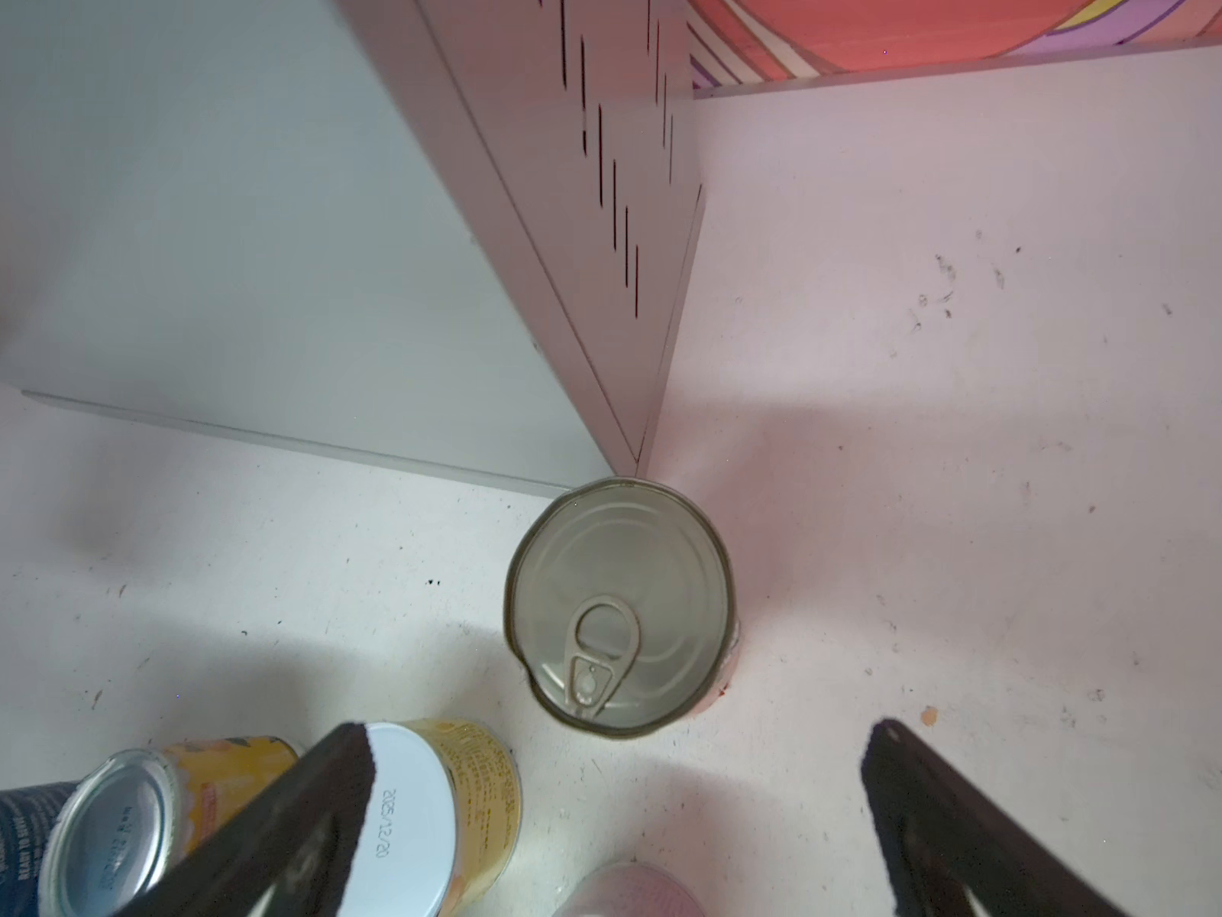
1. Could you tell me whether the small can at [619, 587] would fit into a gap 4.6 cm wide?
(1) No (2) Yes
1
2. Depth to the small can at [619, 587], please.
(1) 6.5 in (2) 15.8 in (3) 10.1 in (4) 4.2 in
1
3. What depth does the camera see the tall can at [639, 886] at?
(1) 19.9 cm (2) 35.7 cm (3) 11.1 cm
1
